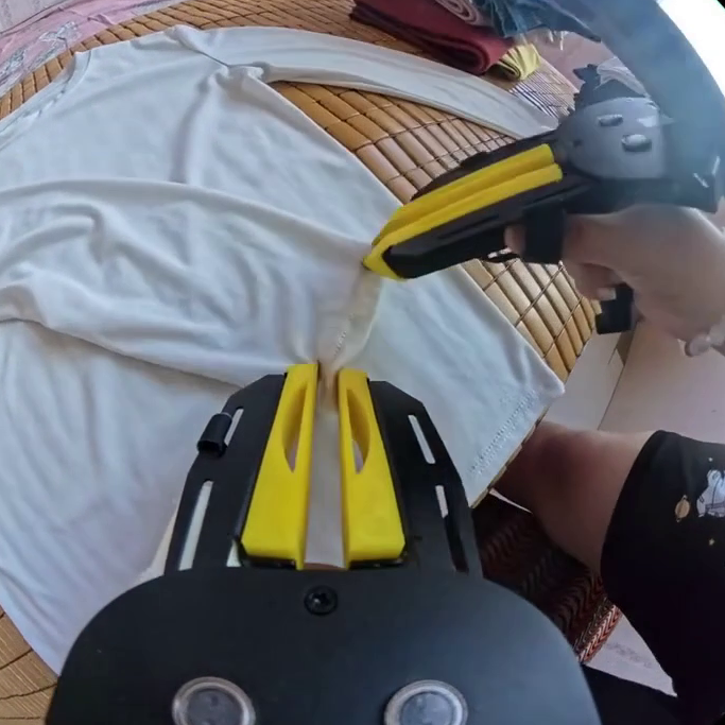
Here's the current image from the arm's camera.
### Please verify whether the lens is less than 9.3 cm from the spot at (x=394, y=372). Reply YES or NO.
NO

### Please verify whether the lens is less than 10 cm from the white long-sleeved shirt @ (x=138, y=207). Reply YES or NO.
NO

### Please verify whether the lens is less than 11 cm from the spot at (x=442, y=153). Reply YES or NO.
NO

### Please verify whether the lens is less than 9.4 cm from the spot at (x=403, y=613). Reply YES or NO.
YES

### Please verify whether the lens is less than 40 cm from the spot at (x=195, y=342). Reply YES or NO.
YES

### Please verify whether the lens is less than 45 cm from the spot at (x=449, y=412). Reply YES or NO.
YES

